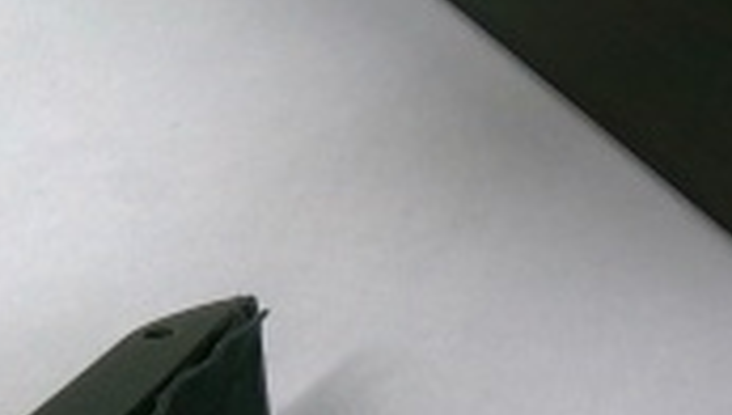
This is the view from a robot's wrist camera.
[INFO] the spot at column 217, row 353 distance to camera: 80 mm
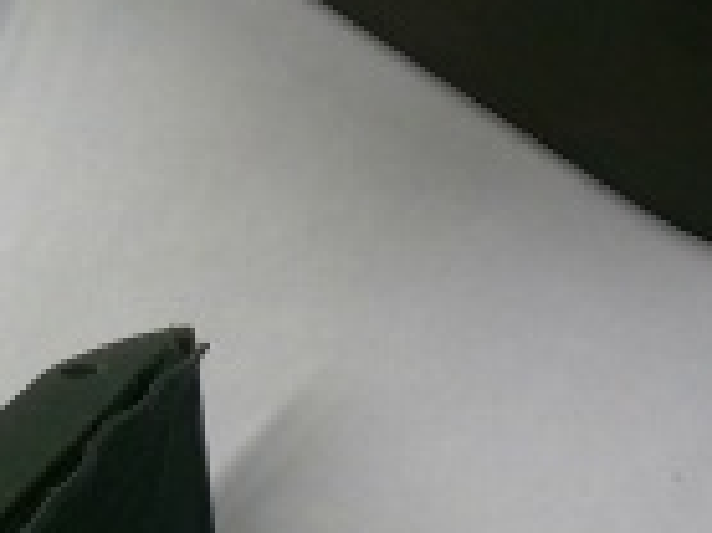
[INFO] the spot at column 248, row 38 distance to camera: 134 mm
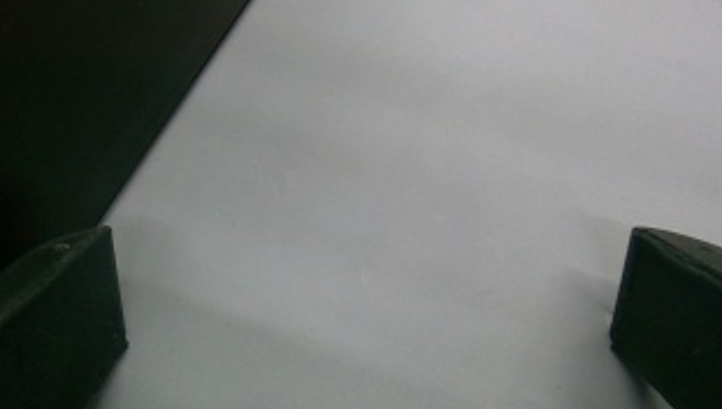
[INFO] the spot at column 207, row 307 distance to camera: 90 mm
